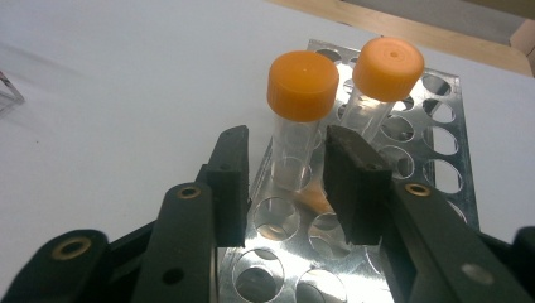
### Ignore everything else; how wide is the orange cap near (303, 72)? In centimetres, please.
1.9

